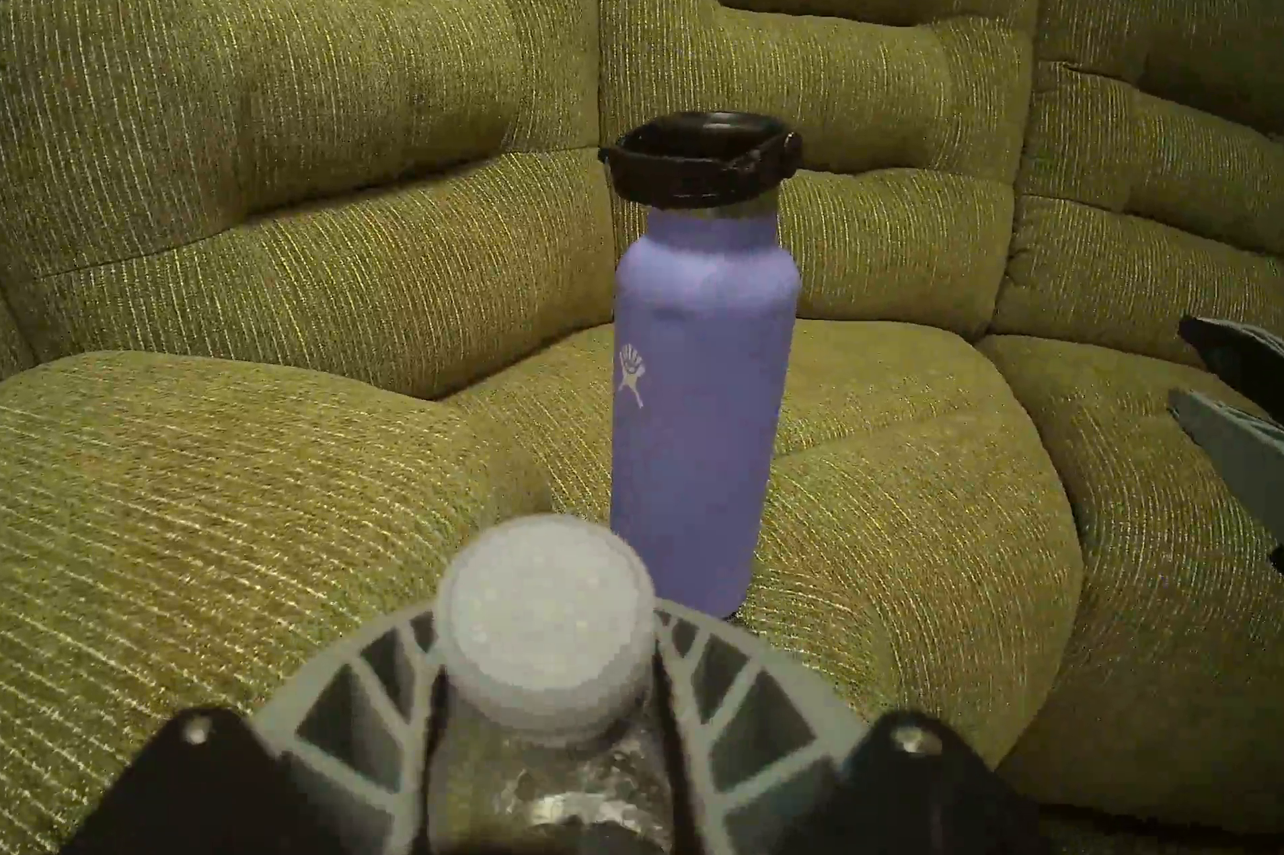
Q: Suppose we store range-from-camera for the cap at <544, 607> and the bottle at <705, 292>. Which gets the maximum of the two ranges, the bottle at <705, 292> or the cap at <544, 607>?
A: The bottle
Q: To crop the bottle at <705, 292> out of the photo while keeping the cap at <544, 607>, which edge should you trim from: bottom or top?
A: Top
